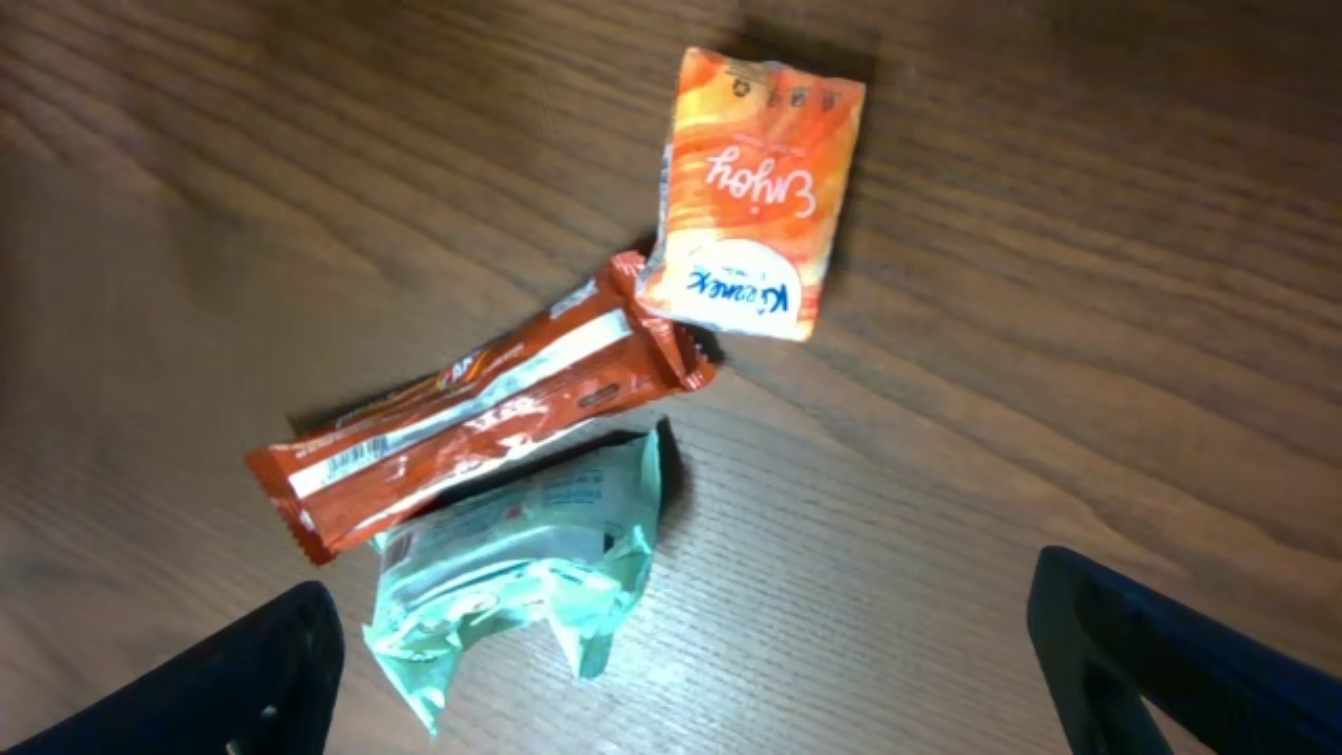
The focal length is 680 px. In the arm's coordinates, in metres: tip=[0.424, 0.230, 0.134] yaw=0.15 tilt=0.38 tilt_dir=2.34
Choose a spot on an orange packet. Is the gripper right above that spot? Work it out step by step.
Orange packet: at (758, 158)
Spot straight below the gripper: (762, 430)
Gap right in the picture ~ 0.001 m
Gap up in the picture ~ 0.082 m
Picture right, in the arm's axes = (cos(yaw), sin(yaw)) = (cos(0.15), sin(0.15)) = (0.989, 0.149)
Picture up, in the arm's axes = (-sin(yaw), cos(yaw)) = (-0.149, 0.989)
Move = gap right * picture right + gap up * picture up = 0.001 * (0.989, 0.149) + 0.082 * (-0.149, 0.989) = (-0.011, 0.081) m
New position = tip + move = (0.424, 0.230) + (-0.011, 0.081) = (0.413, 0.311) m
Distance to move = sqrt((-0.011)**2 + 0.081**2) = 0.082 m
Lined up (within 0.02 m)? 0.082 >= 0.02, so no
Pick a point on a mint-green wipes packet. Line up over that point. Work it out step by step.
Mint-green wipes packet: at (533, 554)
Spot straight below the gripper: (762, 430)
Gap right in the picture ~ -0.064 m
Gap up in the picture ~ -0.033 m
Picture right, in the arm's axes = (cos(yaw), sin(yaw)) = (cos(0.15), sin(0.15)) = (0.989, 0.149)
Picture up, in the arm's axes = (-sin(yaw), cos(yaw)) = (-0.149, 0.989)
Move = gap right * picture right + gap up * picture up = -0.064 * (0.989, 0.149) + (-0.033) * (-0.149, 0.989) = (-0.058, -0.042) m
New position = tip + move = (0.424, 0.230) + (-0.058, -0.042) = (0.366, 0.188) m
Distance to move = sqrt((-0.058)**2 + (-0.042)**2) = 0.072 m
Lined up already (within 0.02 m)? 0.072 >= 0.02, so no
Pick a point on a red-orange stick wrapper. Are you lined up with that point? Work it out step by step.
Red-orange stick wrapper: at (598, 357)
Spot straight below the gripper: (762, 430)
Gap right in the picture ~ -0.050 m
Gap up in the picture ~ 0.025 m
Picture right, in the arm's axes = (cos(yaw), sin(yaw)) = (cos(0.15), sin(0.15)) = (0.989, 0.149)
Picture up, in the arm's axes = (-sin(yaw), cos(yaw)) = (-0.149, 0.989)
Move = gap right * picture right + gap up * picture up = -0.050 * (0.989, 0.149) + 0.025 * (-0.149, 0.989) = (-0.053, 0.017) m
New position = tip + move = (0.424, 0.230) + (-0.053, 0.017) = (0.371, 0.247) m
Distance to move = sqrt((-0.053)**2 + 0.017**2) = 0.056 m
Lined up (within 0.02 m)? 0.056 >= 0.02, so no
